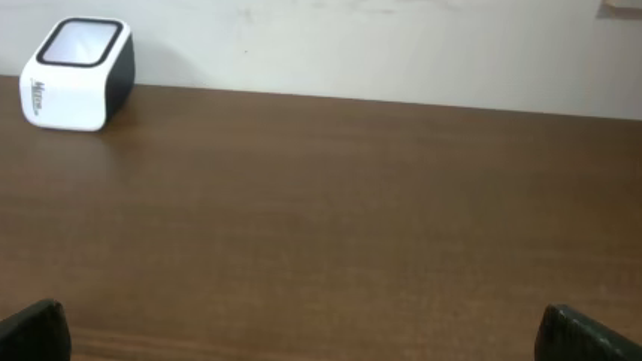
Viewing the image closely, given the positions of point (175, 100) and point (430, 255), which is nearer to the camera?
point (430, 255)

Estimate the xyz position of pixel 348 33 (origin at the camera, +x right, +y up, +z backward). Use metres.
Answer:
(0.034, 0.183, -0.595)

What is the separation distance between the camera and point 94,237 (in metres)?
0.368

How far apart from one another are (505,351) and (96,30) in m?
0.509

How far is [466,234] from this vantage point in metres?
0.414

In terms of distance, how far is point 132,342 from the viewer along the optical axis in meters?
0.293

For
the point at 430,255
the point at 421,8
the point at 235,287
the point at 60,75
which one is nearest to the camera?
the point at 235,287

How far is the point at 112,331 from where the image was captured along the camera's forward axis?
0.978 feet

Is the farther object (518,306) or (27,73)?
(27,73)

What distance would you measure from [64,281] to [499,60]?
1.774 ft

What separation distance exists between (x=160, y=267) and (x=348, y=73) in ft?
1.222

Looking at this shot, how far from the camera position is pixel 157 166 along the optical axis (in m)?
0.459

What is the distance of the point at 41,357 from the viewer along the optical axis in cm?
8.6

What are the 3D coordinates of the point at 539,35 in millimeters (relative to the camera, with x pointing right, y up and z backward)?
(270, 180, -598)

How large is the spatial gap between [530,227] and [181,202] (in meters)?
0.304

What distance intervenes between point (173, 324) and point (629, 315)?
0.312 m

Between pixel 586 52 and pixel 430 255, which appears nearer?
pixel 430 255

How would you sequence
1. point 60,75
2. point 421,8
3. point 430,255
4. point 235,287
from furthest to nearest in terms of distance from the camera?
point 421,8 > point 60,75 > point 430,255 > point 235,287

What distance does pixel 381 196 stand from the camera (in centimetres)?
45.0

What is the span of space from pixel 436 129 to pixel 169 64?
1.140 ft

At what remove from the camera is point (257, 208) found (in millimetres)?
417

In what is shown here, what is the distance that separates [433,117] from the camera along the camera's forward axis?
0.610 meters

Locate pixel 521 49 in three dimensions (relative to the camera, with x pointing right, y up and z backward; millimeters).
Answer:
(251, 164, -608)
